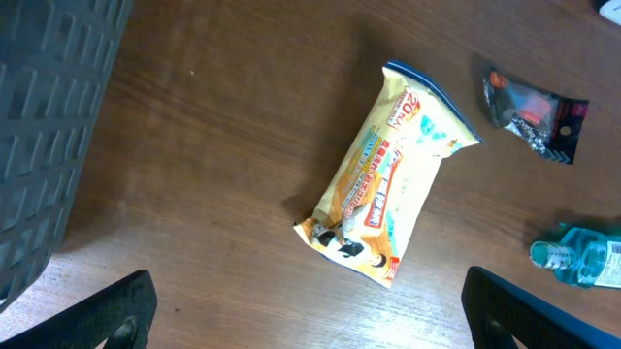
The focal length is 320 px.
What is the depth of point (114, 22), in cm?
24.7
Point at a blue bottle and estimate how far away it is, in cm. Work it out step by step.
Location: (583, 258)
Endpoints: (575, 227), (575, 285)
Size in the image = 285 − 227 = 58 px
True size ≈ 7.0 cm
Distance from the camera = focal length × true size ÷ size in the image = 320 × 7.0 ÷ 58 = 38.6 cm
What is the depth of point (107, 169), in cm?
30.4
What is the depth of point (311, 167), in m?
0.338
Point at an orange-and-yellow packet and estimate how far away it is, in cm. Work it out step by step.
Location: (359, 227)
Endpoints: (341, 264), (440, 88)
Size in the image = √((440 − 341)² + (264 − 88)²) = 202 px
True size ≈ 19.5 cm
Distance from the camera = focal length × true size ÷ size in the image = 320 × 19.5 ÷ 202 = 30.9 cm
